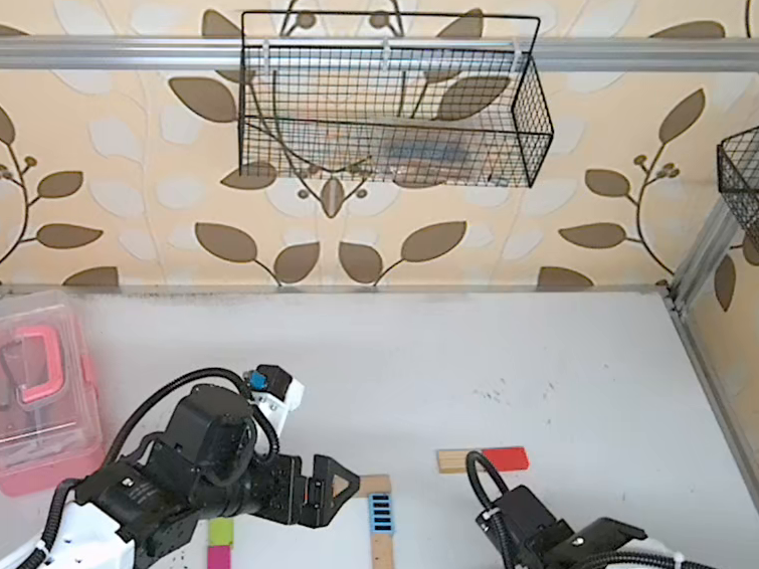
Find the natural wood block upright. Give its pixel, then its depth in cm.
(382, 545), 93.5 cm
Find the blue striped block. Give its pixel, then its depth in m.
(383, 512), 0.956 m
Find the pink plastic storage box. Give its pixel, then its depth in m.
(36, 415), 0.969 m
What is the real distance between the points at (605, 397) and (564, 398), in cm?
6.6
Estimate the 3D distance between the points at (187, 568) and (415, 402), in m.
0.41
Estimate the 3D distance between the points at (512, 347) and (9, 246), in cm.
82.6
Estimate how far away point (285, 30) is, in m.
0.93
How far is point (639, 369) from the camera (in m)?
1.14
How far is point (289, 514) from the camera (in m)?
0.69
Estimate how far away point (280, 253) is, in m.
1.21
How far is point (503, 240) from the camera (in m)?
1.19
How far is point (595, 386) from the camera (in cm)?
110.9
